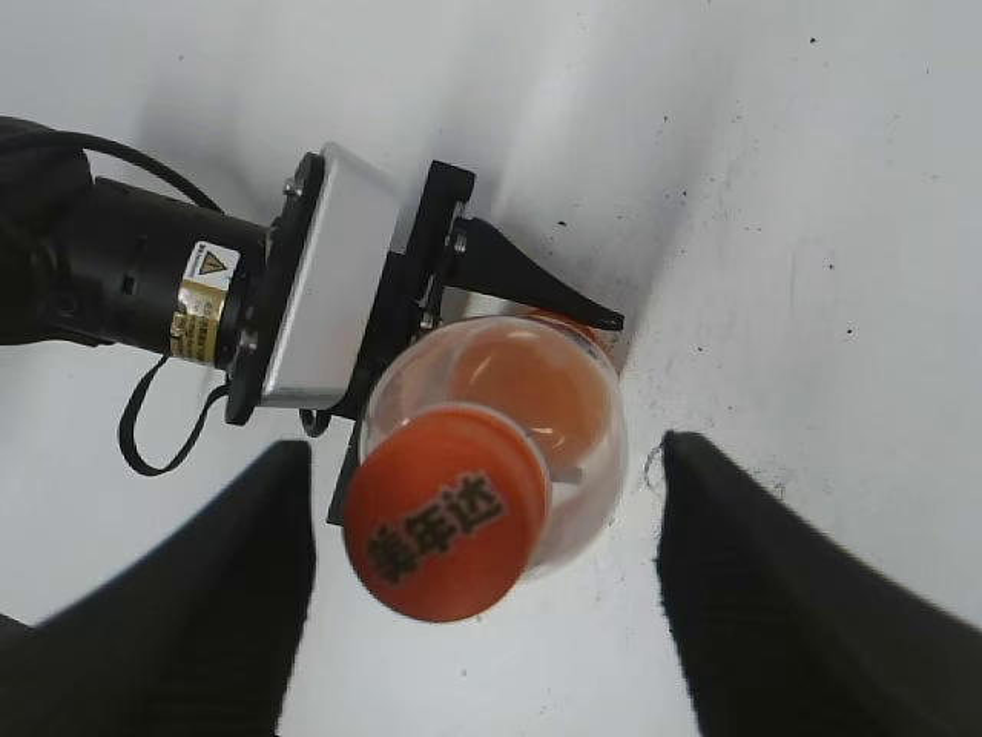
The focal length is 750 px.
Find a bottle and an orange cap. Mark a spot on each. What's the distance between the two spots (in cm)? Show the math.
Bottle: at (488, 476), depth ≈ 11.5 cm
Orange cap: at (448, 499), depth ≈ 11.4 cm
Offset in the image plane ≈ 0.7 cm
Depth offset = 11.5 - 11.4 = 0.1 cm
Straight-line distance = √(offset in the image plane² + depth offset²) = √(0.7² + 0.1²) = 0.7 cm
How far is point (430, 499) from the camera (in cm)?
11.4
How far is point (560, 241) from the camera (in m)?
0.340
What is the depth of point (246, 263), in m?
0.259
